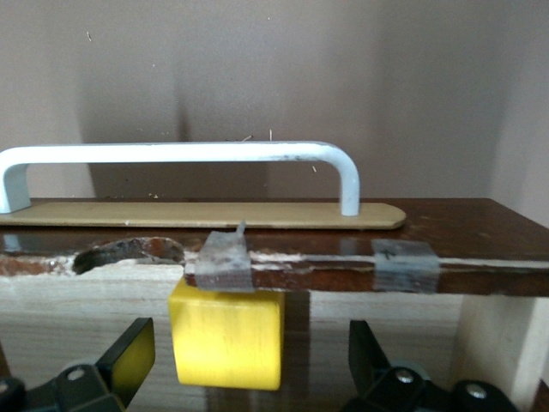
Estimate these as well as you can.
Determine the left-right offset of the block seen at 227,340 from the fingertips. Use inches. 0.4 inches left
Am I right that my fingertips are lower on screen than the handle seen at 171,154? yes
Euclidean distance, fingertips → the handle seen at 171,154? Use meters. ~0.092 meters
